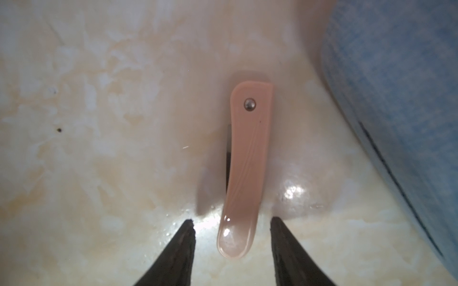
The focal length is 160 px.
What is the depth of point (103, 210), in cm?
11.2
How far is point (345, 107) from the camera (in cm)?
8.3
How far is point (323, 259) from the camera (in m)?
0.108
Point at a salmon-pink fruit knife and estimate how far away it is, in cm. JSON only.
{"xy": [252, 96], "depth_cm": 8.6}
